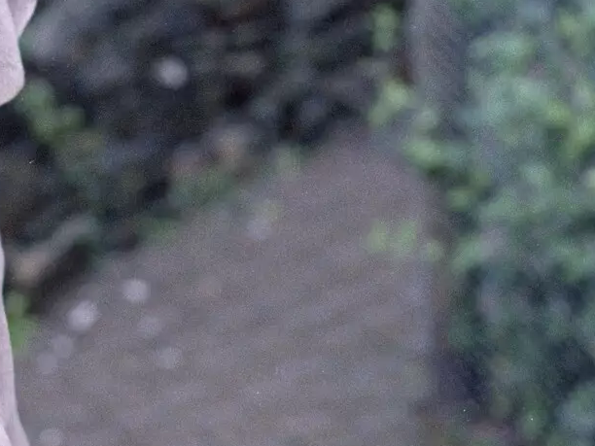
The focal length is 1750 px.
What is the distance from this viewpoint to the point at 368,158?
6306mm

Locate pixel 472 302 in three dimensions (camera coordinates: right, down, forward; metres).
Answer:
(0.47, 0.21, 4.78)

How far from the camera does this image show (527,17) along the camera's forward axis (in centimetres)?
444

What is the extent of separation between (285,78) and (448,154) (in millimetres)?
1799

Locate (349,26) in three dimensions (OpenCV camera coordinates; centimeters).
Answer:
(20, -74, 661)

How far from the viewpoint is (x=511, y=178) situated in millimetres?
4539

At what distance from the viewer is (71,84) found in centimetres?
528

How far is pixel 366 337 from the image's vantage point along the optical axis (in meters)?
5.14

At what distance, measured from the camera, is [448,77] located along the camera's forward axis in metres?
4.69

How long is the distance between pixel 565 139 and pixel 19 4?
2.87 m

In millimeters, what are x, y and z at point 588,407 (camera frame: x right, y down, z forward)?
(722, 457, 4438)

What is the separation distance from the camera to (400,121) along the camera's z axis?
20.7ft

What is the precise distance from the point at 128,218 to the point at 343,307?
76 centimetres

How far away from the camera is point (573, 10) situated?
14.4 feet

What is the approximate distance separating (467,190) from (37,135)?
52.4 inches

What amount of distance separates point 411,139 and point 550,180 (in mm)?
486

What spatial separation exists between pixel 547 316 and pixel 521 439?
1.21 feet

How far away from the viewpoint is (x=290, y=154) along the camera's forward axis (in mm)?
6284
